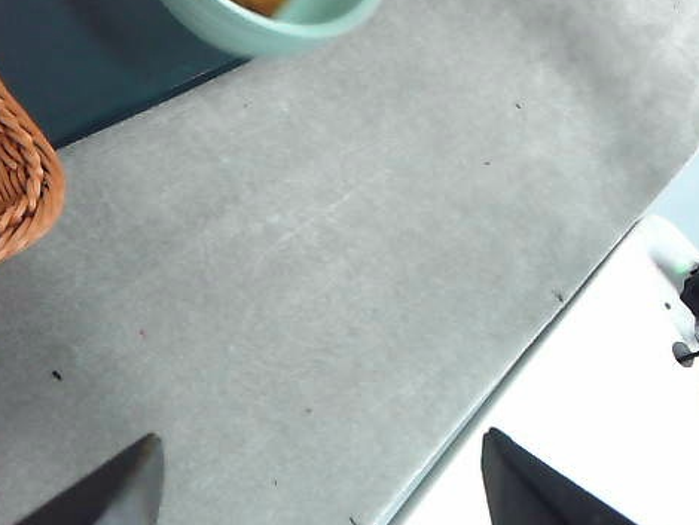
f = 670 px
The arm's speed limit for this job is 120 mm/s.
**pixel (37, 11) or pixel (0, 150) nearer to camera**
pixel (0, 150)

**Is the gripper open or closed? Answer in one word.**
Open

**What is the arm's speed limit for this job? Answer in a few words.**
120 mm/s

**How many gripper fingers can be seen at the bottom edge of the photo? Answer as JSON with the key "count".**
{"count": 2}

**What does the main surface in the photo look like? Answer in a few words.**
A mottled grey tabletop or counter

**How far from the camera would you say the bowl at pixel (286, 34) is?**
about 34.4cm

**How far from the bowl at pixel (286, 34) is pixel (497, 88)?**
about 24.0cm

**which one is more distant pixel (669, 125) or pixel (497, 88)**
pixel (669, 125)

